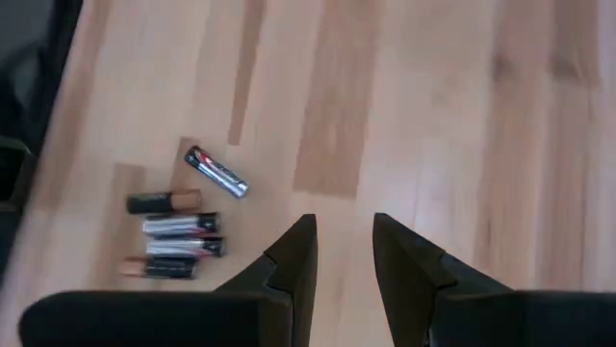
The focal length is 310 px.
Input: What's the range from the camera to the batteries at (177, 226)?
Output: That's 213 mm.
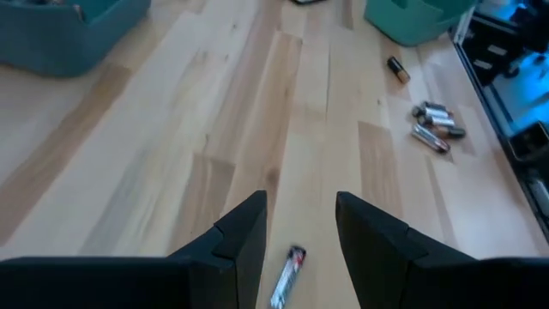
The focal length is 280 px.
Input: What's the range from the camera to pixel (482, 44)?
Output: That's 686 mm.
